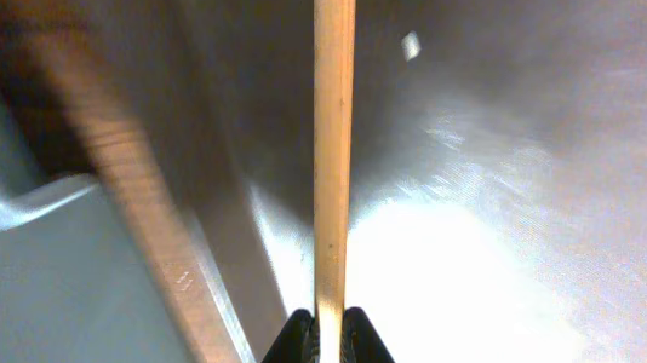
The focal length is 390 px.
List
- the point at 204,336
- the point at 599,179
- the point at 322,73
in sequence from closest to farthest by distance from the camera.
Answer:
the point at 322,73 → the point at 599,179 → the point at 204,336

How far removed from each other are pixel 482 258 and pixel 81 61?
121mm

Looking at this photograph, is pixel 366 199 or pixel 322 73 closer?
pixel 322 73

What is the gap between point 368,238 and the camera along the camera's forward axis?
11.5 centimetres

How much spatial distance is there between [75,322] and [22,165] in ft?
0.133

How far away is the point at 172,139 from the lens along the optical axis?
105mm

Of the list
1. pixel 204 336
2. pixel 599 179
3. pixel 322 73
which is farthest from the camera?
pixel 204 336

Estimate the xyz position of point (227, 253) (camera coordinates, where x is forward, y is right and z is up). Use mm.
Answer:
(119, -29, -22)

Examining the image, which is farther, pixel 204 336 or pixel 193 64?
pixel 204 336

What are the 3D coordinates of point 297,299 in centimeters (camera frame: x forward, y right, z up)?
(12.5, -0.8, -3.8)

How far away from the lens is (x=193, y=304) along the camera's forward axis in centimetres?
12.7

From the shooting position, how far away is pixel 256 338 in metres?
0.132

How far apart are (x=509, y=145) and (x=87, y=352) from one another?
0.392 feet

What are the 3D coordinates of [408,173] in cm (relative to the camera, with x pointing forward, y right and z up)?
(10.6, 2.3, 0.2)

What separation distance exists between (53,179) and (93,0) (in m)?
0.046

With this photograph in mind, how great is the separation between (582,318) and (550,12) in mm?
94

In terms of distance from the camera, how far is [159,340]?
0.404 ft

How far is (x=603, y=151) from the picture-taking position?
3.98 inches

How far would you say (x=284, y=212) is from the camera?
112mm

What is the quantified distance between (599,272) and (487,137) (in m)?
0.058

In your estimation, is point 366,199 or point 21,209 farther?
point 366,199

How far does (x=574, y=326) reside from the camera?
125 mm

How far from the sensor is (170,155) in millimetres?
107
